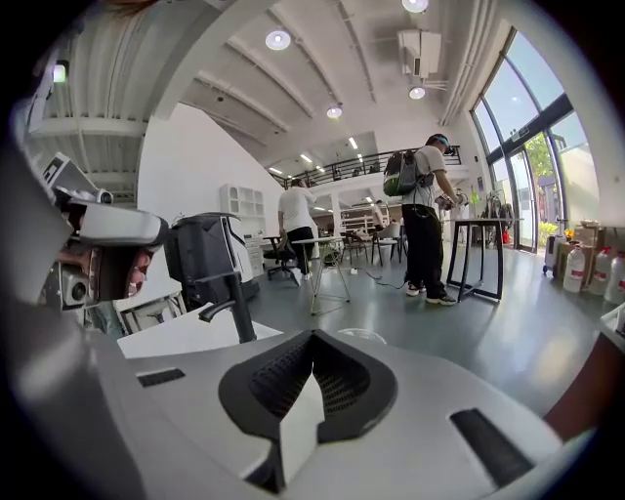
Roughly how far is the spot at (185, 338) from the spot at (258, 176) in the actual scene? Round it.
4.1 metres
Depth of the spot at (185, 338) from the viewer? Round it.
Its depth is about 0.3 metres.
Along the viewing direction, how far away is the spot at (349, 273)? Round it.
I'd say 2.4 metres.
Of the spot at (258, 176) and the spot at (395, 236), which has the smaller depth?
The spot at (395, 236), I think.
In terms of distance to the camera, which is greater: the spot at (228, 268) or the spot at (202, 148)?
I think the spot at (202, 148).
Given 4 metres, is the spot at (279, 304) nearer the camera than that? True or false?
true
